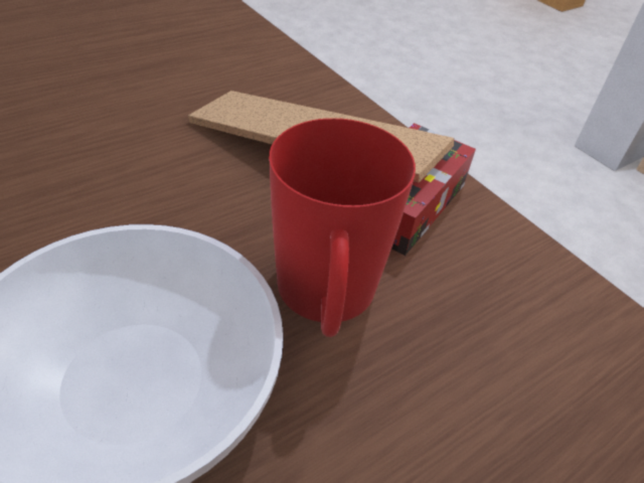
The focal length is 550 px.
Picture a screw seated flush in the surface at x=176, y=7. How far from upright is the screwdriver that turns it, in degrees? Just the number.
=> 0
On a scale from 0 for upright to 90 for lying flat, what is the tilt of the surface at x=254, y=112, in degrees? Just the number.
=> 78
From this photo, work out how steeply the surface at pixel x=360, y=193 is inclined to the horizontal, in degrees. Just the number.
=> 86
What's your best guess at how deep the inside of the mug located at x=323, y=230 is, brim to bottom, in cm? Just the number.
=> 10.4
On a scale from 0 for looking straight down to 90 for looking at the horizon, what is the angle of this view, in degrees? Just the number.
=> 45
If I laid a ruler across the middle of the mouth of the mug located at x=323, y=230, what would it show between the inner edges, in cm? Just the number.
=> 8.2
